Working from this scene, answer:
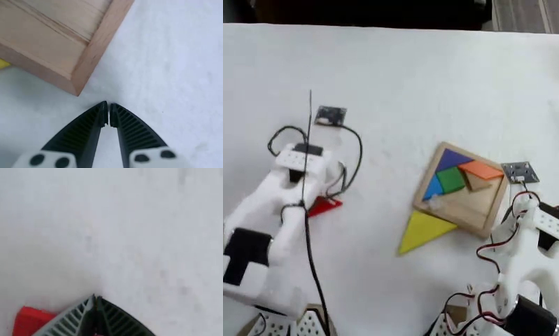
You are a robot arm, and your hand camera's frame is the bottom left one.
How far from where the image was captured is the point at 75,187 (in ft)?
0.362

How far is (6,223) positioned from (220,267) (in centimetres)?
10.6

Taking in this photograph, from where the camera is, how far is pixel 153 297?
124mm

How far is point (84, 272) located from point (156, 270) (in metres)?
0.036

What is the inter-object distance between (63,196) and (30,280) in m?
0.046

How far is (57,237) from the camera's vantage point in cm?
11.6

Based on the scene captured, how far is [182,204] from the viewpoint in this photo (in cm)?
11.2

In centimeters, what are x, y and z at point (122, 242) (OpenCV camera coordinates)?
(0.5, -0.5, 11.7)

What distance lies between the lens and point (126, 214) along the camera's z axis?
4.47 inches

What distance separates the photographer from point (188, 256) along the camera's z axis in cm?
11.9

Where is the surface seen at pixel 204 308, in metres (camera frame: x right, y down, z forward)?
(0.049, 0.030, 0.126)

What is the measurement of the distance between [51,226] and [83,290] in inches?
1.43

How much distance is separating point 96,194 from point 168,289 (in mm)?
60

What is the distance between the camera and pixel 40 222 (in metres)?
0.114

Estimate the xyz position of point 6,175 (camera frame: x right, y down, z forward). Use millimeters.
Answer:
(-47, -34, 109)

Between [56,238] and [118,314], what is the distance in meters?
0.047

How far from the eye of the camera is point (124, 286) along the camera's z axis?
12.3 cm

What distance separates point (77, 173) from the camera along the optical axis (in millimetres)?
109
